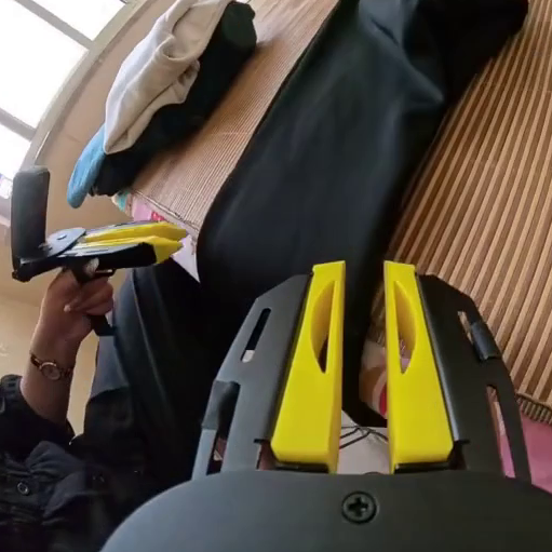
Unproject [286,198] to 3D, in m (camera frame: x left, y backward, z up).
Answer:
(-0.009, -0.302, 0.078)

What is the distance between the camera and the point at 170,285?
52.9 centimetres

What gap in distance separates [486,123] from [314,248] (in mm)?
189

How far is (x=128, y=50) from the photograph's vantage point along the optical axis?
4.313 ft

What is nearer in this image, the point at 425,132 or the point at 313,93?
the point at 425,132

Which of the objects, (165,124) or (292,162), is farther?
(165,124)

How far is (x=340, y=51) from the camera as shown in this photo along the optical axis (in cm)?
32.9

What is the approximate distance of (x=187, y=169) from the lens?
1.799 feet

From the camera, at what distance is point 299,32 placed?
49.0cm

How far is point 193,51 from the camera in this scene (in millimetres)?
467

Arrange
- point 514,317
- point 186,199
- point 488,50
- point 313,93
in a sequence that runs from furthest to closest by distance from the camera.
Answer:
point 186,199
point 313,93
point 488,50
point 514,317

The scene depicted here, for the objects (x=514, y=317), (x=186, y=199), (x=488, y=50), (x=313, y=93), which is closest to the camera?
(x=514, y=317)

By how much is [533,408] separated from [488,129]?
222mm

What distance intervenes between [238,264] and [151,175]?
1.629 feet

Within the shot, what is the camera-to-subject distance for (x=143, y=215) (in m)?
0.626

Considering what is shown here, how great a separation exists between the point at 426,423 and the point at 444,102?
27.3 cm

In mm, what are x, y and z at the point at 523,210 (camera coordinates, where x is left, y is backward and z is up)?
(-170, -159, 48)

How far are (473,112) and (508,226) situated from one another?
12.1 cm

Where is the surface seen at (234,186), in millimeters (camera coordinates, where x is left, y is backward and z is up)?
(53, -367, 109)

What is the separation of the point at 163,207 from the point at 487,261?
1.747 ft

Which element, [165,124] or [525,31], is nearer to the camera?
[525,31]

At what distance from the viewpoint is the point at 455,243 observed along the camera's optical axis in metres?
0.189

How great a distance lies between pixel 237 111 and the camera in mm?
506
